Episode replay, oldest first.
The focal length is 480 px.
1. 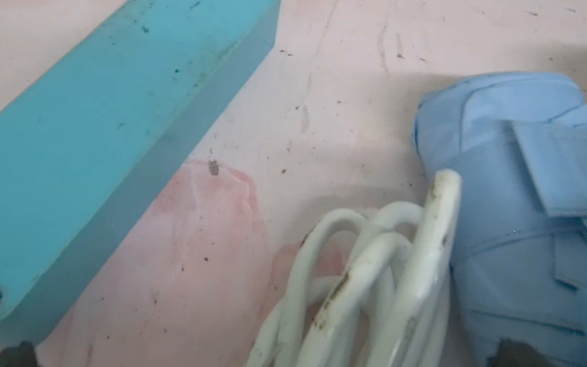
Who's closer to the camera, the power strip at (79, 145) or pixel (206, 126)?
The power strip at (79, 145)
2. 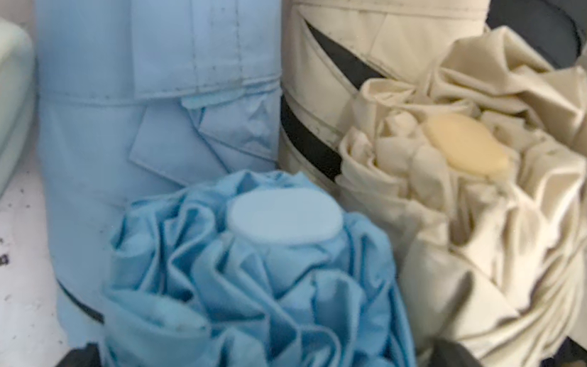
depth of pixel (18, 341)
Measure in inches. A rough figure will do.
About 5 inches
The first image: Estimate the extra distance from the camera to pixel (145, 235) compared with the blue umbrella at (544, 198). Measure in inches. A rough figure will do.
About 1 inch
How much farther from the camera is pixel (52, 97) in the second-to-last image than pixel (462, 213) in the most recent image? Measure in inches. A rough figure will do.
2 inches
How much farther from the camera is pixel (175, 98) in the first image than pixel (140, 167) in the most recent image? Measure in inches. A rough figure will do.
2 inches
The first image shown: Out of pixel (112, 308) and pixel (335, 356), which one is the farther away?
Pixel (112, 308)
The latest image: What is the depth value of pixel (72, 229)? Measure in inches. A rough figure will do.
About 4 inches
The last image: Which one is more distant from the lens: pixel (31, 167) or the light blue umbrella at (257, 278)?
Pixel (31, 167)
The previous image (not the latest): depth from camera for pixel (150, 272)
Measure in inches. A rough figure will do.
About 6 inches
